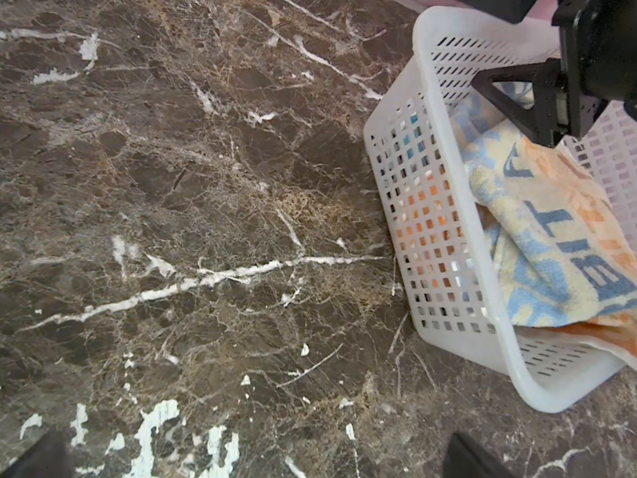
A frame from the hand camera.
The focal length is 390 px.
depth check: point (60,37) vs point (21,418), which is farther point (60,37)
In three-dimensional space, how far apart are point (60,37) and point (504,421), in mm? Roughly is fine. 485
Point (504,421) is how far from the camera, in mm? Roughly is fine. 415
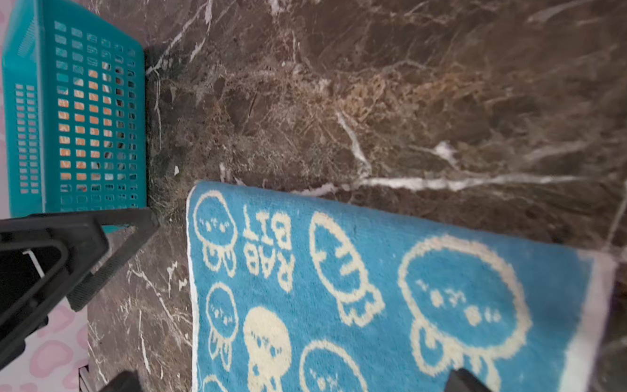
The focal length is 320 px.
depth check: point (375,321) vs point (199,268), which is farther point (199,268)
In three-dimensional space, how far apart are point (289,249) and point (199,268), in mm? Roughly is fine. 112
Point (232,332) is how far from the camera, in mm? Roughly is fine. 248
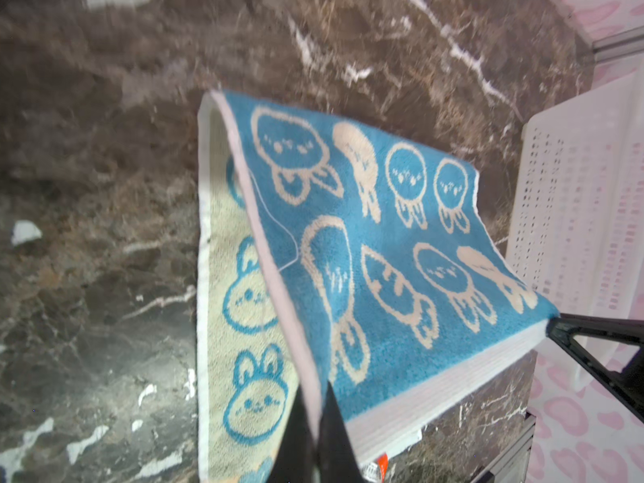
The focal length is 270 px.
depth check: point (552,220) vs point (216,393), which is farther point (552,220)
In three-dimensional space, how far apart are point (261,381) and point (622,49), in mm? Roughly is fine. 781
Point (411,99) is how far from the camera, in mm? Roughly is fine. 248
